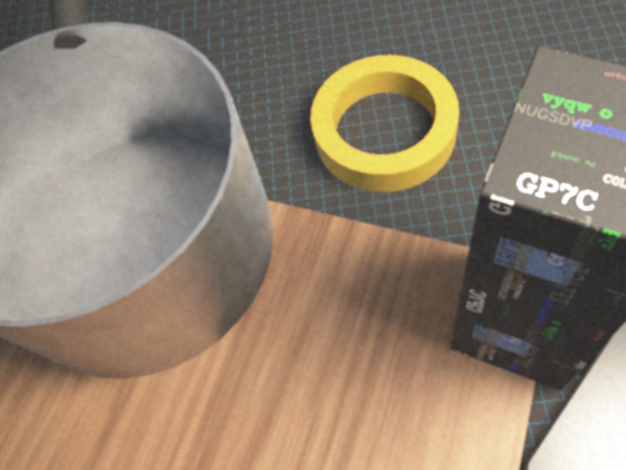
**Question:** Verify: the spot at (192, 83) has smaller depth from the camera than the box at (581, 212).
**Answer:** No

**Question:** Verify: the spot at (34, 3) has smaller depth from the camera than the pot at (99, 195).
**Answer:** No

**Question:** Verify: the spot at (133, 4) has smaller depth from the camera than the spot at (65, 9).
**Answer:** No

